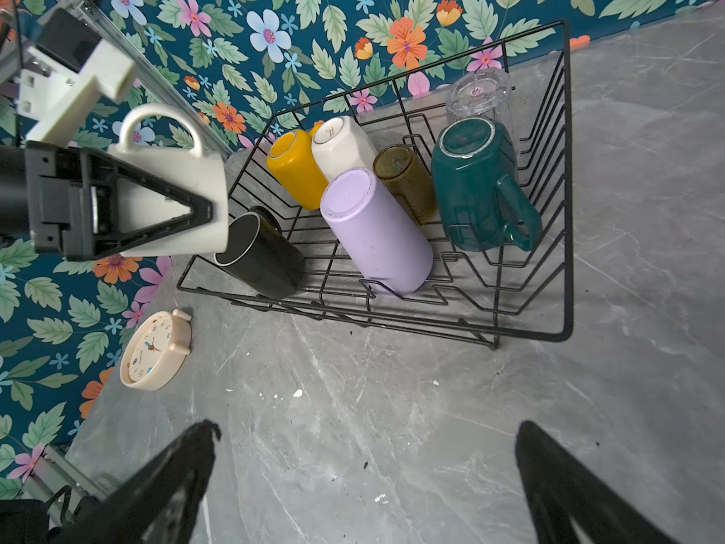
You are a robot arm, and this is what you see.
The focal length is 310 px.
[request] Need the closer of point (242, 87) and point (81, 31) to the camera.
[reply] The nearer one is point (81, 31).
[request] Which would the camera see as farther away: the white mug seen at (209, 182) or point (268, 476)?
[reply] Probably point (268, 476).
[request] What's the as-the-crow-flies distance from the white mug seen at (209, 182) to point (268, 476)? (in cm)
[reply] 31.4 centimeters or so.
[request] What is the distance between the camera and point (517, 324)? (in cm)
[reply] Approximately 31.0 centimeters.
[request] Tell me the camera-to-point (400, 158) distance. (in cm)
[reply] Its depth is about 34.0 centimeters.
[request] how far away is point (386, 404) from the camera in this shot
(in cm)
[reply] I'd estimate 33.5 centimeters.
